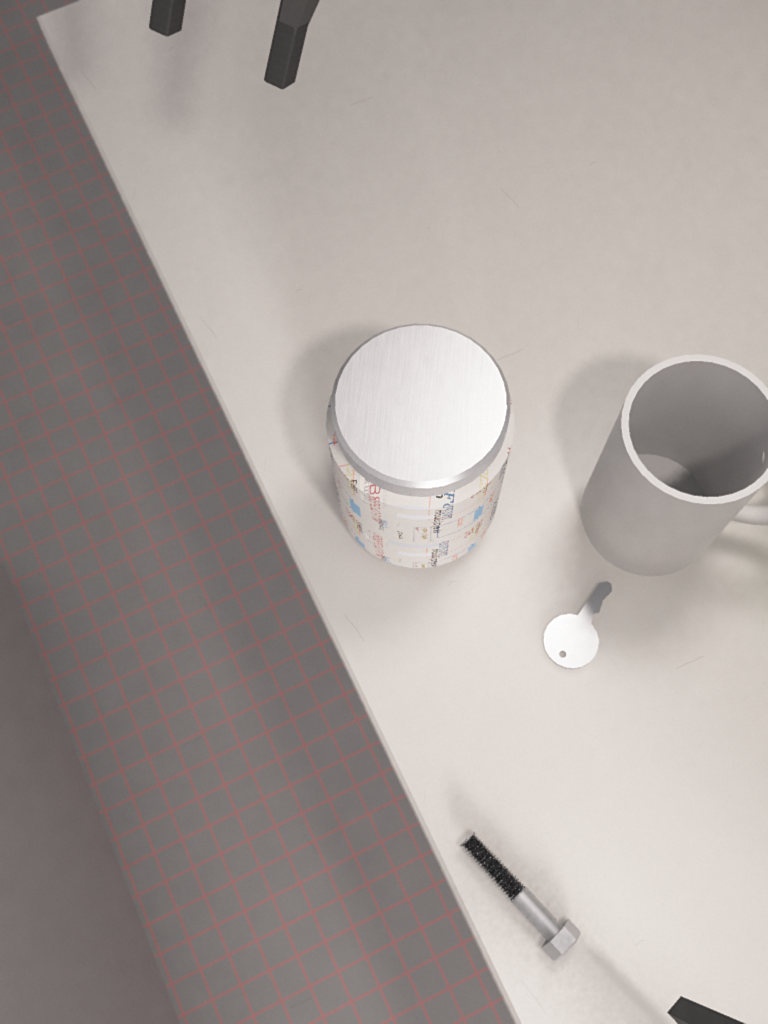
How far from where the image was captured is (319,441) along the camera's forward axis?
0.575 m

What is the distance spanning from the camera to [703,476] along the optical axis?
55.0 centimetres

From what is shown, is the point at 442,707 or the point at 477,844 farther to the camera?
the point at 442,707

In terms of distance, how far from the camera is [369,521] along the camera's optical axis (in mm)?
497

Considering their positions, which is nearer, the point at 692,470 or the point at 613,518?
the point at 613,518

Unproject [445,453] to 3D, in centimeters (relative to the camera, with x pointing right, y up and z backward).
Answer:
(2.5, 2.4, -44.5)

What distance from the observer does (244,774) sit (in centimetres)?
132.3

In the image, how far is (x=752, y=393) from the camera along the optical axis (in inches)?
18.30

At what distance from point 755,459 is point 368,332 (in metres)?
0.223

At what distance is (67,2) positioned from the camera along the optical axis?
1.720 m

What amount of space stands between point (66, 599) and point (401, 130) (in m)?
0.936

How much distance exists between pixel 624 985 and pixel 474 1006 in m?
0.827

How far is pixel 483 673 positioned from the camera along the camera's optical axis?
0.533 meters

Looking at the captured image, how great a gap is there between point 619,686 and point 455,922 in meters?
0.835

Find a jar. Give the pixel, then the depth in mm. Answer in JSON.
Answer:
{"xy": [419, 443], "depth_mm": 447}

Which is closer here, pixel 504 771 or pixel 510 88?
pixel 504 771

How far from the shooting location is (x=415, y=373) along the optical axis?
0.457 metres

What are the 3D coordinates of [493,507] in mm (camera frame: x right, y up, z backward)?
(53, 2, -520)
